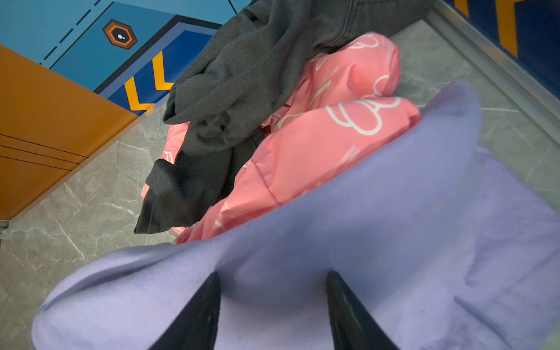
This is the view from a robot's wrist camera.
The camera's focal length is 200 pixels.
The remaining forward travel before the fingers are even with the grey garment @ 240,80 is 13.3cm.
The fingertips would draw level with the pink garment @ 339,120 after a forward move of 5.4cm.
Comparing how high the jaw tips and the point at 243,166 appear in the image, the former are lower.
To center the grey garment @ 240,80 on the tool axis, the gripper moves 2.8cm to the left and 7.4cm up.
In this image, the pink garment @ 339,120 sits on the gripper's right.
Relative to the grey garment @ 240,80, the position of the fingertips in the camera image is lower.
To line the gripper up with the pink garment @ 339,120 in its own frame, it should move 4.1cm to the right and 5.9cm up.
